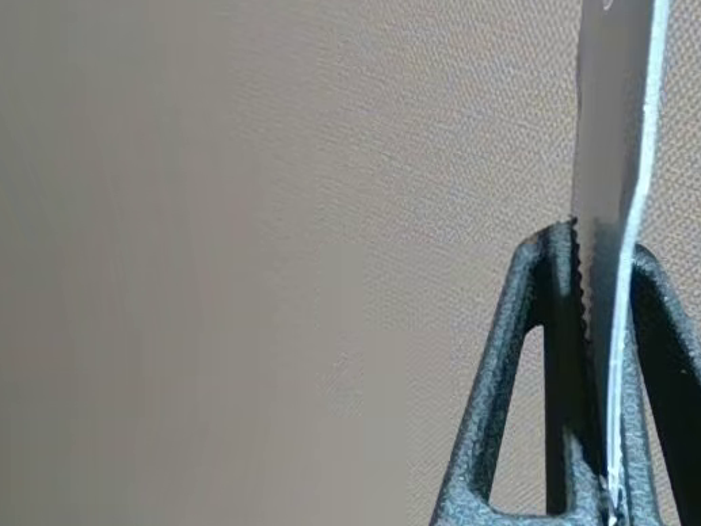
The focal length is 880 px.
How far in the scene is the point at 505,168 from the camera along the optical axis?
209 mm

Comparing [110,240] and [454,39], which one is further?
[110,240]

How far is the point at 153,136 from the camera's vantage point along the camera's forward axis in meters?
0.321

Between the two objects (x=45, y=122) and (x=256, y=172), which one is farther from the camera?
(x=45, y=122)

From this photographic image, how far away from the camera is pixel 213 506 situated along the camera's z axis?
38.5 centimetres

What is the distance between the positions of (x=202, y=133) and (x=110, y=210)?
3.23 inches

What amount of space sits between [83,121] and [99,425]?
162 millimetres

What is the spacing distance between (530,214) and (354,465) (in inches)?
5.06

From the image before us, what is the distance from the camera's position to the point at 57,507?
1.733ft

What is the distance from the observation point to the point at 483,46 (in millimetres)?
202

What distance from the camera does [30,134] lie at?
392 millimetres

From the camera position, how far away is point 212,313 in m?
0.334

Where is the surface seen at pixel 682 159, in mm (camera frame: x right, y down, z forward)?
(68, -21, 172)

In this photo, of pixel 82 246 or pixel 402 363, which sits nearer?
pixel 402 363

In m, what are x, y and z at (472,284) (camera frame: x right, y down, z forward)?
(0.032, 0.006, 0.230)

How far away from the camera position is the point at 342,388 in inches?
11.35

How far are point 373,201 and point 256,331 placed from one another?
0.088 metres

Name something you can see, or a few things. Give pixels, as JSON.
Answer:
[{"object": "sign", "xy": [623, 82]}]
